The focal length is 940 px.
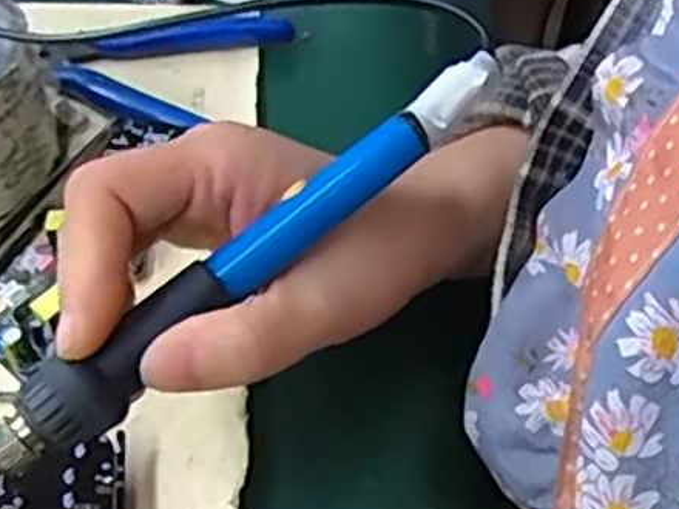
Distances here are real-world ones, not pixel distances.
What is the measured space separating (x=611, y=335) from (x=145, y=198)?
0.115 meters

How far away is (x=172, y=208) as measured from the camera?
0.236 metres

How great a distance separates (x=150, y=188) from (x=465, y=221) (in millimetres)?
102

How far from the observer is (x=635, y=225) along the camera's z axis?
0.218m

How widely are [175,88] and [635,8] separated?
21.2 centimetres

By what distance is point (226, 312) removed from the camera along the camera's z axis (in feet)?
0.745

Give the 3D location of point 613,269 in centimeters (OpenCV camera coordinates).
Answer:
(6.4, 0.4, 21.9)

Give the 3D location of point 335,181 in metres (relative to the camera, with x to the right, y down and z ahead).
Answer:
(-0.001, -0.019, 0.242)

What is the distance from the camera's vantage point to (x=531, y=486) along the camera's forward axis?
10.50 inches

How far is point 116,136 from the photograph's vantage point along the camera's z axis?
364 mm

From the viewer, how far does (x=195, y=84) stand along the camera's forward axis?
403mm

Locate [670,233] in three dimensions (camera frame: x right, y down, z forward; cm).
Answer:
(7.3, -0.5, 20.6)

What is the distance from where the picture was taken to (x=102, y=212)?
0.224 m

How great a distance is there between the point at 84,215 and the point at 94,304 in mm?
21

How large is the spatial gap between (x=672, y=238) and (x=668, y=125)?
0.029 meters

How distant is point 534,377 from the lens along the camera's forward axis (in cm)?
26.1

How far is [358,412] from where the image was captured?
0.299 m
